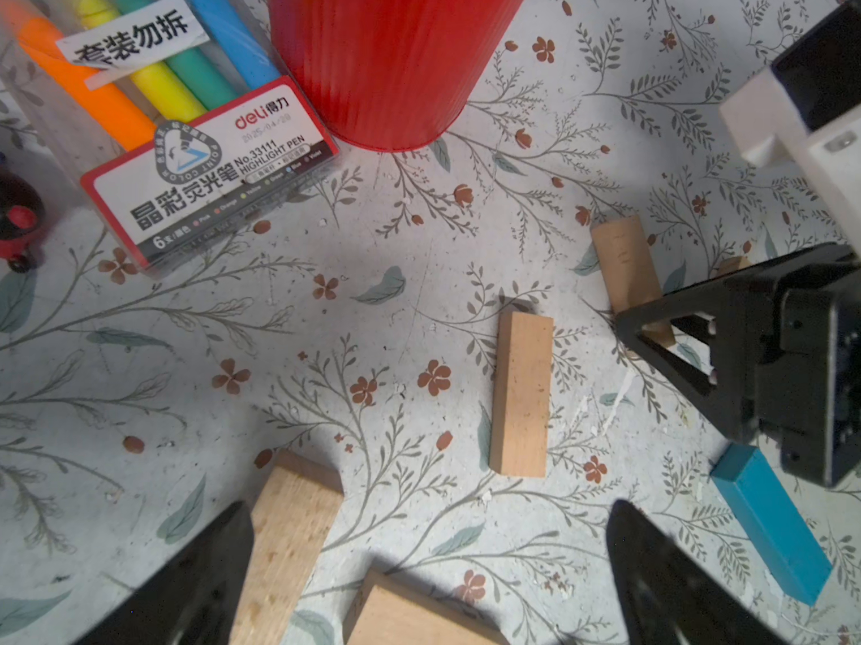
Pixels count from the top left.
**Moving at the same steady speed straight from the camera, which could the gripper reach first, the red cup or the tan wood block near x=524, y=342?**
the red cup

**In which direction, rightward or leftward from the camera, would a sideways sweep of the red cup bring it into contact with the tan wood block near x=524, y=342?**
rightward

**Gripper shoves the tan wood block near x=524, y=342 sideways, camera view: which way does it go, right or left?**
right

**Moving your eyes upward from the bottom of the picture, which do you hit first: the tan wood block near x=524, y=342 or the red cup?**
the tan wood block

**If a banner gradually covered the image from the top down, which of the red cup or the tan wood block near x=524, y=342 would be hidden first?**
the red cup

